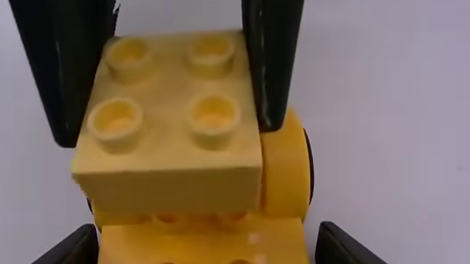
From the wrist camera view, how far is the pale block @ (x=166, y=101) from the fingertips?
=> I estimate 4.7 cm.
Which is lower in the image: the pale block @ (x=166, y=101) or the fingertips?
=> In the image, the fingertips appear lower than the pale block @ (x=166, y=101).
